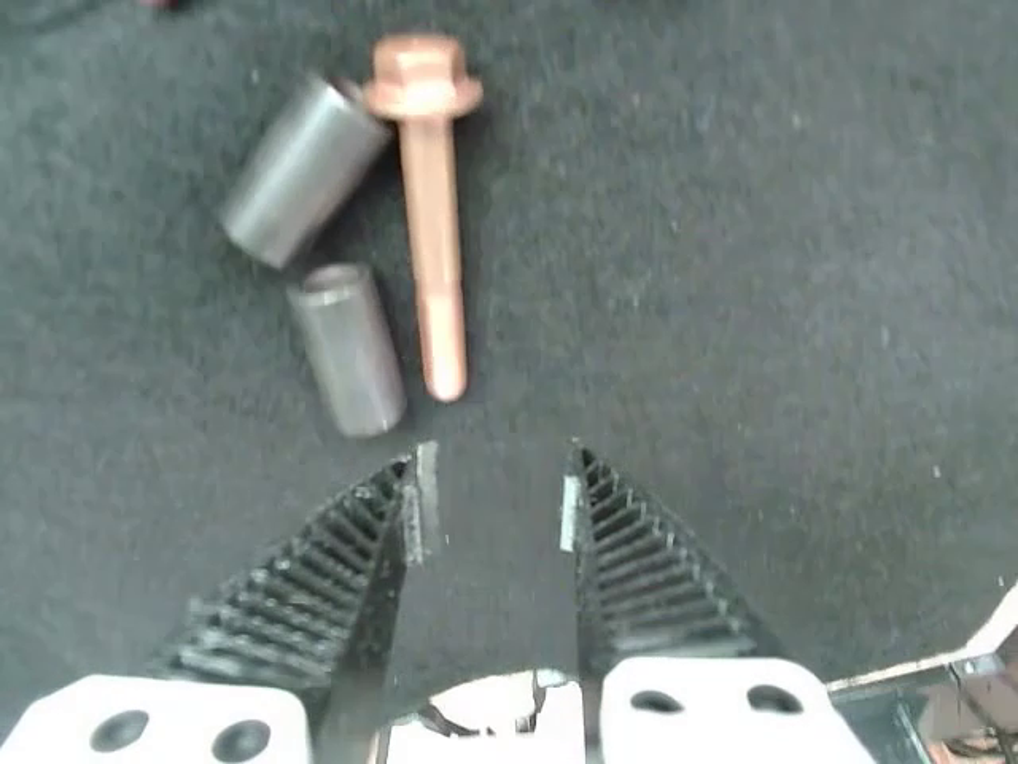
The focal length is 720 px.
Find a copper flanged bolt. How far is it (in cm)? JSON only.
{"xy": [422, 88], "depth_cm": 11.9}
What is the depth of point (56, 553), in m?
0.194
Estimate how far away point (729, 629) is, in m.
0.086
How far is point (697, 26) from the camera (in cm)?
12.4
